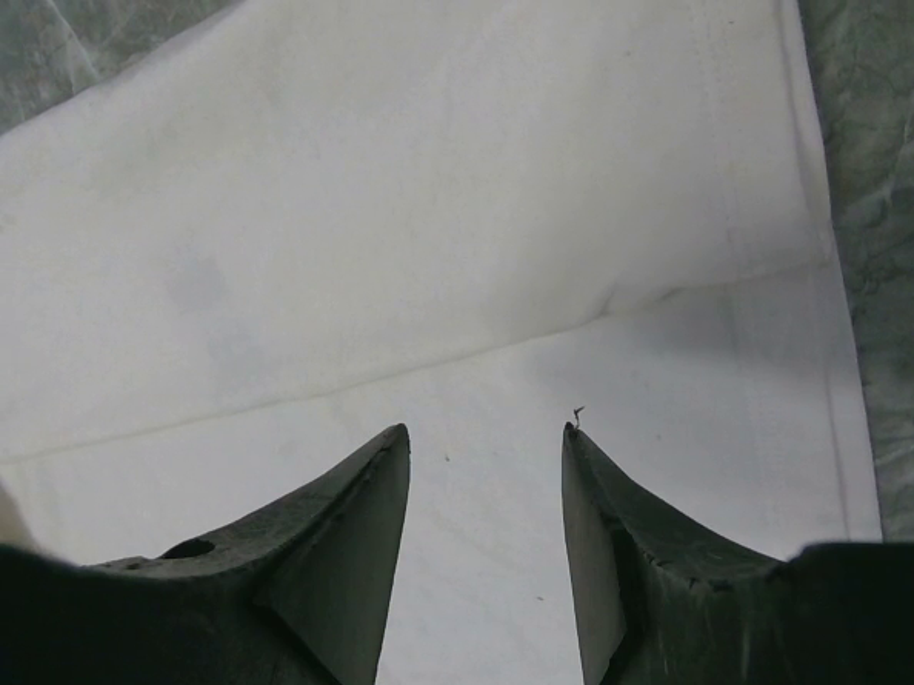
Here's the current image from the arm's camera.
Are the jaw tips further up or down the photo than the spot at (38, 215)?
down
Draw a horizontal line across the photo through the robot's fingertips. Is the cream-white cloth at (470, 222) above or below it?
above
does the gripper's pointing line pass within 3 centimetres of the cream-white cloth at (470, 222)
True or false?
true
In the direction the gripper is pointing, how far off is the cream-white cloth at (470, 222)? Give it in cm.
6.5 centimetres
